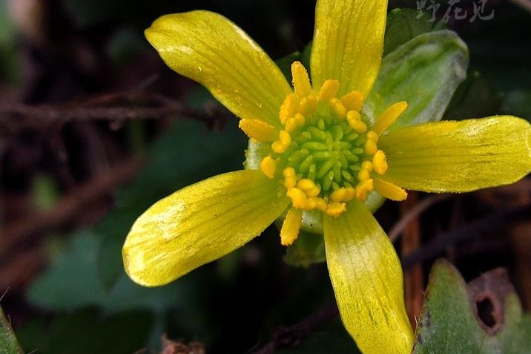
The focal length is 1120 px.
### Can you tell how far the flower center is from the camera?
Its depth is about 1.7 inches.

